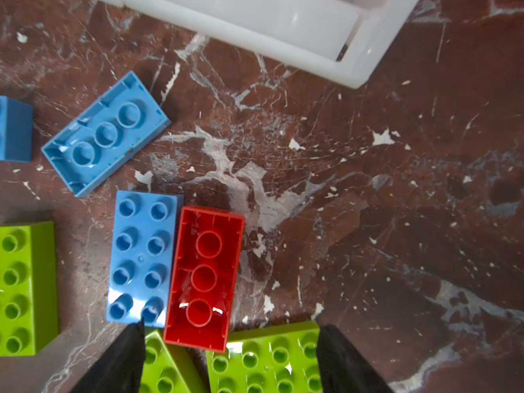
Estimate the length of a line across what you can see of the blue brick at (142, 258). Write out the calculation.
Real span ≈ 3.2 cm
Edge pixels: (111, 254), (172, 262)
Apparent span = √((172 - 111)² + (262 - 254)²) = 62 px
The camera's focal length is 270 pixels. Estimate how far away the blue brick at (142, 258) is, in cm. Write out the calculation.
Depth = focal length · real span / apparent span = 270 · 3.2 / 62 = 13.9 cm
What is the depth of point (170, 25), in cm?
15.7
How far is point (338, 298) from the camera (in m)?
0.154
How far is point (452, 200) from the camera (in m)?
0.152
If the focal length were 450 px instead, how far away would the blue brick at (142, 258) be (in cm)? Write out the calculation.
Depth = focal length · real span / apparent span = 450 · 3.2 / 62 = 23.2 cm
